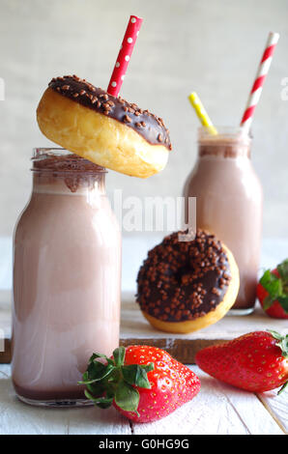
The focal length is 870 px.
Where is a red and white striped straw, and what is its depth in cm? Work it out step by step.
Pixel: (259, 80)
Edges: (244, 129), (274, 33)
Apparent size = sqrt((274 - 244)**2 + (129 - 33)**2) = 101 px
True size ~ 7.3 cm
Depth = focal length * true size / apparent size = 870 * 7.3 / 101 = 62.9 cm
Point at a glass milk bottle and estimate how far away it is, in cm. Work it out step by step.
Pixel: (64, 278)
Edges: (54, 404), (73, 155)
Apparent size = sqrt((73 - 54)**2 + (404 - 155)**2) = 250 px
True size ~ 13.4 cm
Depth = focal length * true size / apparent size = 870 * 13.4 / 250 = 46.6 cm
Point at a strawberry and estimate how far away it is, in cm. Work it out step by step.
Pixel: (139, 383)
Edges: (83, 377), (199, 388)
Apparent size = sqrt((199 - 83)**2 + (388 - 377)**2) = 117 px
True size ~ 5.9 cm
Depth = focal length * true size / apparent size = 870 * 5.9 / 117 = 43.9 cm
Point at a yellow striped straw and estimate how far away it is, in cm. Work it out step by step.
Pixel: (202, 113)
Edges: (190, 94), (215, 134)
Apparent size = sqrt((215 - 190)**2 + (134 - 94)**2) = 47 px
True size ~ 3.4 cm
Depth = focal length * true size / apparent size = 870 * 3.4 / 47 = 62.9 cm
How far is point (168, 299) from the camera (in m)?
0.571
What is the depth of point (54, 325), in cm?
46.5
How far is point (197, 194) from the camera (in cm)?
64.0
